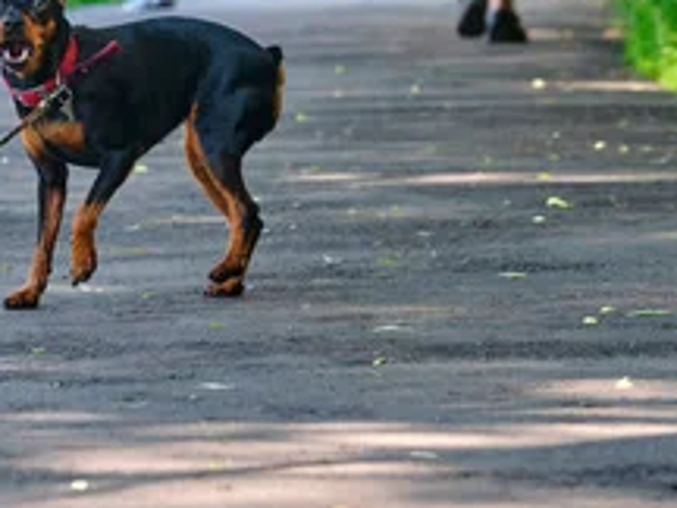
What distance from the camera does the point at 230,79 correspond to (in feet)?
29.0

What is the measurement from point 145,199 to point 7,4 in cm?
348

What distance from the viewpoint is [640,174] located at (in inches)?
491

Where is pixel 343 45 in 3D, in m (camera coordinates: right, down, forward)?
(0.03, -1.45, 21.54)

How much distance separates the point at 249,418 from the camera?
274 inches

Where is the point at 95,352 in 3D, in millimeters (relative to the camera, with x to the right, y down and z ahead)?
(-630, 256, 7980)

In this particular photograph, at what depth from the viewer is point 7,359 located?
311 inches

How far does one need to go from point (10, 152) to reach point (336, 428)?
7.33 meters

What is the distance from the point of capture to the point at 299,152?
13.6 m

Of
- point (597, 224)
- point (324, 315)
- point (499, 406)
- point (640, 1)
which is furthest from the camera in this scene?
point (640, 1)

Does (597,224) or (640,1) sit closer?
(597,224)

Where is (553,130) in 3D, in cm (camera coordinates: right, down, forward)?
(100, -58, 1446)

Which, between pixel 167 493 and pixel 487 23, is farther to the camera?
pixel 487 23

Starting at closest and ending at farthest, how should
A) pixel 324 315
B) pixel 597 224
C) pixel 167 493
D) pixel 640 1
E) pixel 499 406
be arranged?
pixel 167 493 → pixel 499 406 → pixel 324 315 → pixel 597 224 → pixel 640 1

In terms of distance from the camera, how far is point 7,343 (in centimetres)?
817

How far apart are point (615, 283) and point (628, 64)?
10071mm

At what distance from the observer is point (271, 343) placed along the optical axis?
26.6ft

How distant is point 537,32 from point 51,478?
17.0m

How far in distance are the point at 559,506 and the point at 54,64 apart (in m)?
2.99

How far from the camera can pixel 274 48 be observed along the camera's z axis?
29.6 feet

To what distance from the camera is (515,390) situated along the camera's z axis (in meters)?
7.33

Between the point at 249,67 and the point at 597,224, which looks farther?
the point at 597,224

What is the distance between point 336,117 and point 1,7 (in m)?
7.17
